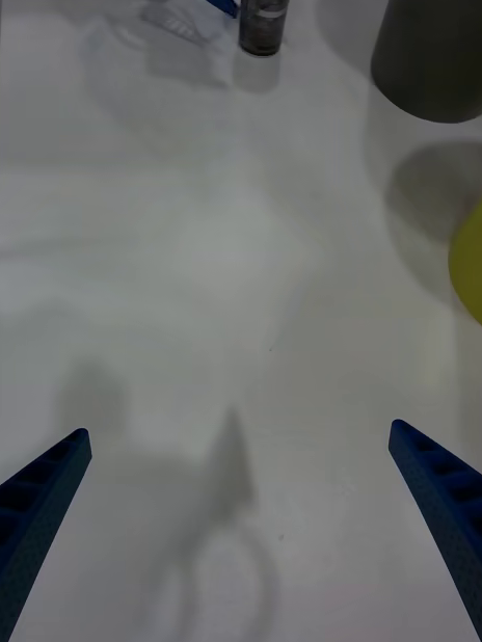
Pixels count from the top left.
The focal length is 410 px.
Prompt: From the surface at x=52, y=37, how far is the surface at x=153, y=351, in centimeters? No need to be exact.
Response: The distance is about 40 cm.

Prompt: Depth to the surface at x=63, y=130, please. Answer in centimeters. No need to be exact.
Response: 41 cm.

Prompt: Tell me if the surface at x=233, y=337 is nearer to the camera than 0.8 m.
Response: yep

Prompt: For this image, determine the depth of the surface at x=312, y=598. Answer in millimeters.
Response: Roughly 285 mm.

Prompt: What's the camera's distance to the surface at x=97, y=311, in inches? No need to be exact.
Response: It's about 13 in away.

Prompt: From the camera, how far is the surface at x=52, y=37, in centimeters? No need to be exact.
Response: Around 47 cm.

